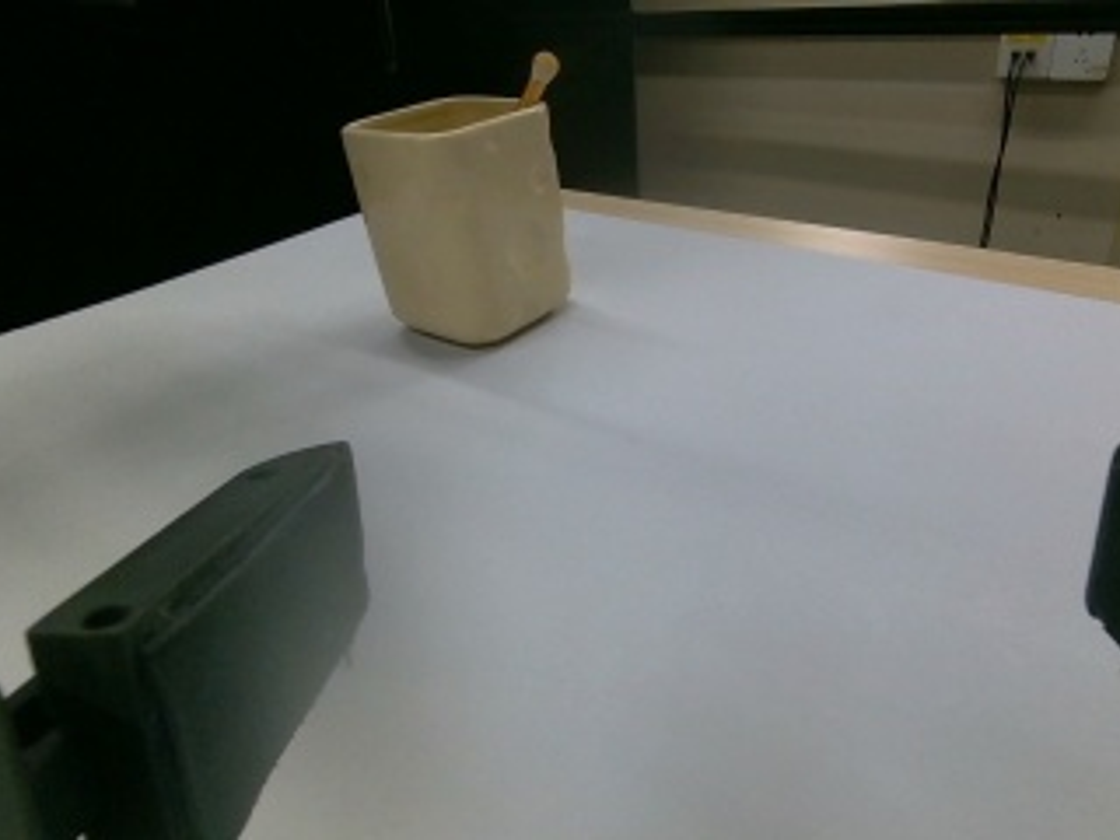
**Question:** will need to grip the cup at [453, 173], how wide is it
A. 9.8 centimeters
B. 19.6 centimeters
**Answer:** A. 9.8 centimeters

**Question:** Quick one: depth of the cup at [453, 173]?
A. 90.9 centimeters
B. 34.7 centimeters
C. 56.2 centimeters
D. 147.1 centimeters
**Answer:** B. 34.7 centimeters

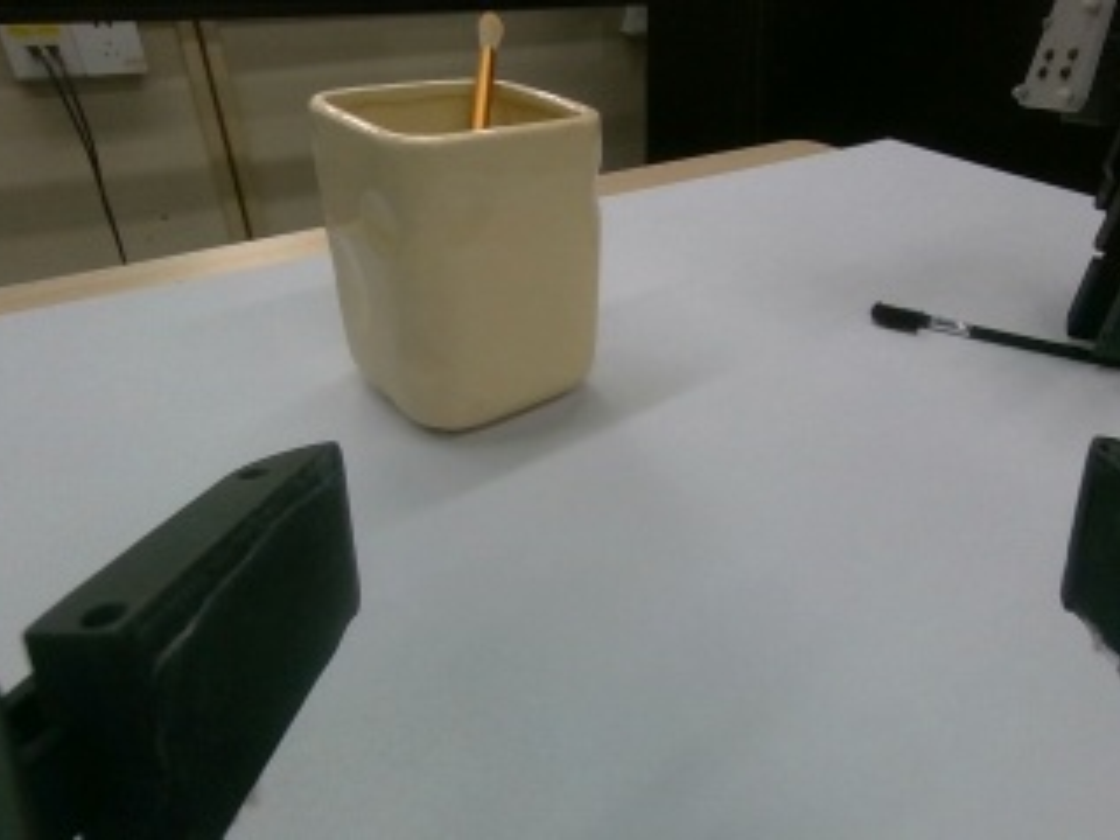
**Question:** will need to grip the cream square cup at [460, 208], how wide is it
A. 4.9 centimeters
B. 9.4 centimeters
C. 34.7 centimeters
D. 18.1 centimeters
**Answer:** B. 9.4 centimeters

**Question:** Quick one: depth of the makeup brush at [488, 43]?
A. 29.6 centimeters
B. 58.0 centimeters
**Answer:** A. 29.6 centimeters

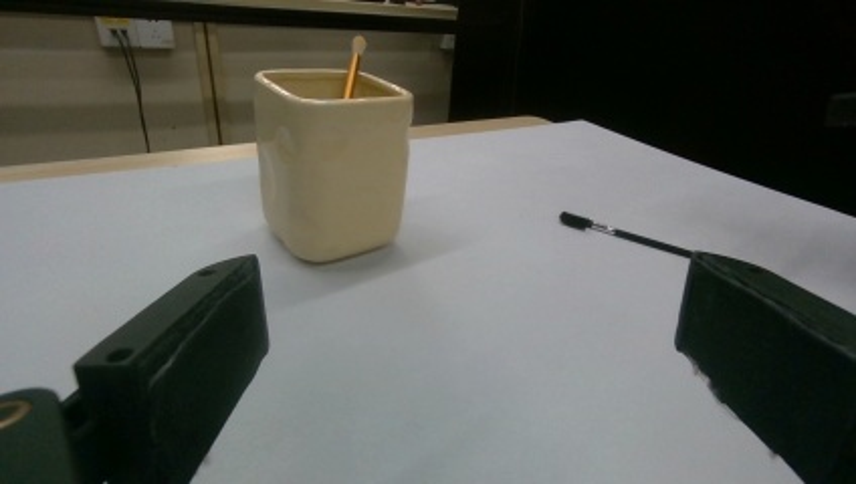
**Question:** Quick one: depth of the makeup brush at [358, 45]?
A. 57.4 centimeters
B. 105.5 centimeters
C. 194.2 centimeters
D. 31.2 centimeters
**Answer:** D. 31.2 centimeters

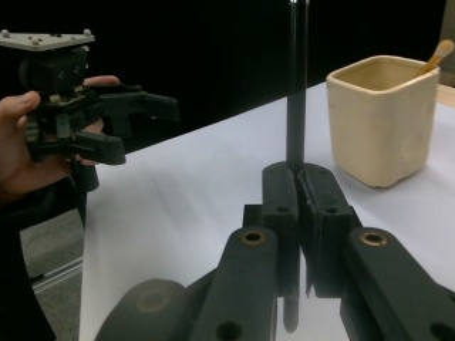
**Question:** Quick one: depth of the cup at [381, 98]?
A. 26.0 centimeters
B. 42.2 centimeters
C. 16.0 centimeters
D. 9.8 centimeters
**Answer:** A. 26.0 centimeters

